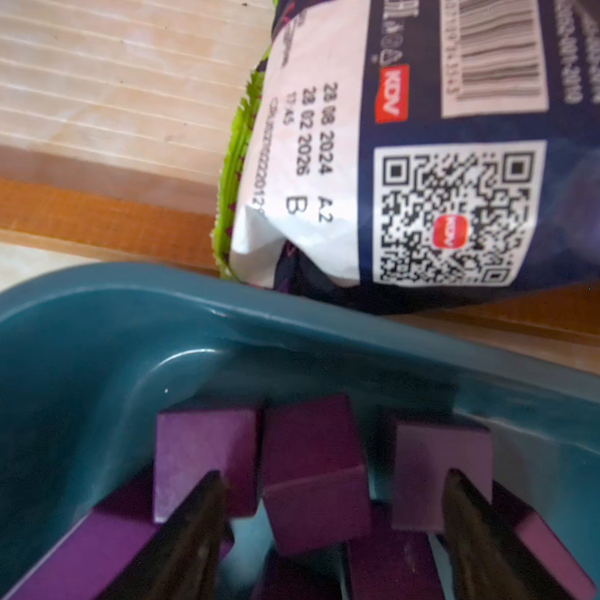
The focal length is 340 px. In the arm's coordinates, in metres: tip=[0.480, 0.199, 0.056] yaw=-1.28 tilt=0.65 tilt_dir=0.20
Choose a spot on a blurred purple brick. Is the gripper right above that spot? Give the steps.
Blurred purple brick: at (315, 466)
Spot straight below the gripper: (331, 490)
Error right in the image ≈ -0.005 m
Error up in the image ≈ 0.008 m
Image right, in the arm's axes = (cos(yaw), sin(yaw)) = (cos(-1.28), sin(-1.28)) = (0.287, -0.958)
Image up, in the arm's axes = (-sin(yaw), cos(yaw)) = (0.958, 0.287)
Move = error right × image right + error up × image up = -0.005 × (0.287, -0.958) + 0.008 × (0.958, 0.287) = (0.006, 0.007) m
Goal = tip + move = (0.480, 0.199) + (0.006, 0.007) = (0.486, 0.206) m
Length of the move = √(0.006² + 0.007²) = 0.009 m
Lined up (within 0.02 m)? 0.009 < 0.02, so yes
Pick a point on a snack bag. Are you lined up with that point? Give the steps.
Snack bag: at (473, 159)
Spot straight below the gripper: (331, 490)
Error right in the image ≈ 0.025 m
Error up in the image ≈ 0.070 m
Image right, in the arm's axes = (cos(yaw), sin(yaw)) = (cos(-1.28), sin(-1.28)) = (0.287, -0.958)
Image up, in the arm's axes = (-sin(yaw), cos(yaw)) = (0.958, 0.287)
Move = error right × image right + error up × image up = 0.025 × (0.287, -0.958) + 0.070 × (0.958, 0.287) = (0.074, -0.004) m
Goal = tip + move = (0.480, 0.199) + (0.074, -0.004) = (0.554, 0.195) m
Length of the move = √(0.074² + (-0.004)²) = 0.074 m
Lined up (within 0.02 m)? 0.074 ≥ 0.02, so no
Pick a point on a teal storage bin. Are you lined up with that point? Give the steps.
Teal storage bin: at (49, 345)
Spot straight below the gripper: (331, 490)
Error right in the image ≈ -0.068 m
Error up in the image ≈ 0.036 m
Image right, in the arm's axes = (cos(yaw), sin(yaw)) = (cos(-1.28), sin(-1.28)) = (0.287, -0.958)
Image up, in the arm's axes = (-sin(yaw), cos(yaw)) = (0.958, 0.287)
Move = error right × image right + error up × image up = -0.068 × (0.287, -0.958) + 0.036 × (0.958, 0.287) = (0.015, 0.075) m
Goal = tip + move = (0.480, 0.199) + (0.015, 0.075) = (0.495, 0.274) m
Length of the move = √(0.015² + 0.075²) = 0.076 m
Lined up (within 0.02 m)? 0.076 ≥ 0.02, so no
